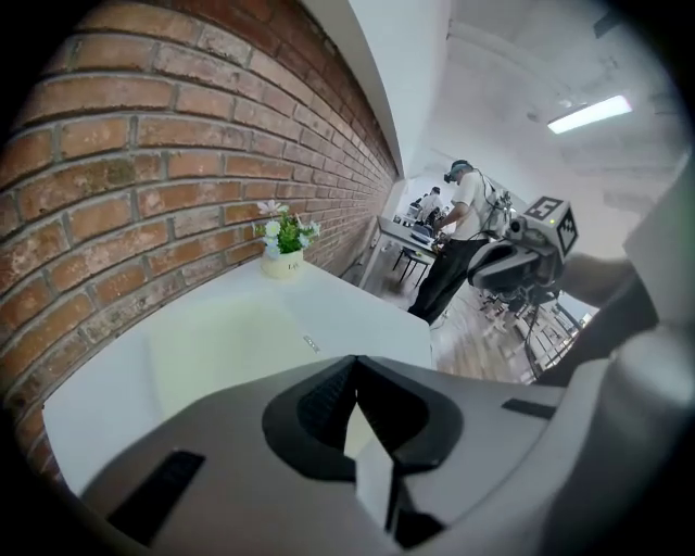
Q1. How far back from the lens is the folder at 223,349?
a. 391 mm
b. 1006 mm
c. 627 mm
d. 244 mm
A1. d.

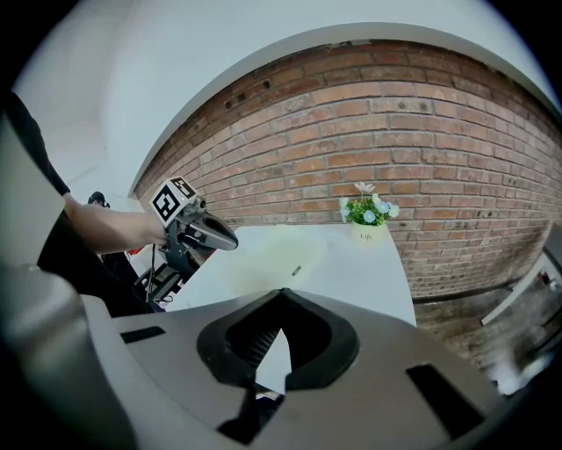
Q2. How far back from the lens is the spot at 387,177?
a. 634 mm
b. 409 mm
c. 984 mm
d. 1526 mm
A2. b.

